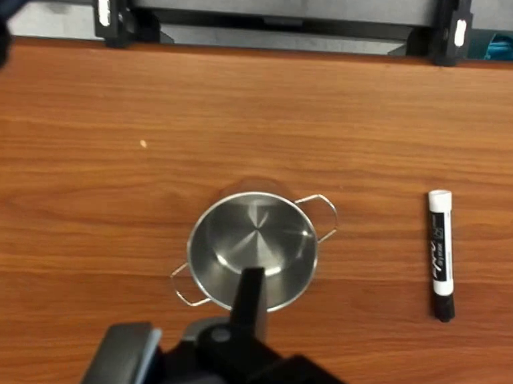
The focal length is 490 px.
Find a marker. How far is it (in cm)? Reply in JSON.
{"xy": [441, 252], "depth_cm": 43.4}
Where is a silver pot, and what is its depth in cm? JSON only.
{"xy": [249, 238], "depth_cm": 43.2}
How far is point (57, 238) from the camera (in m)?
0.420
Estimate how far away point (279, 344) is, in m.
0.459
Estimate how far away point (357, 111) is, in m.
0.411
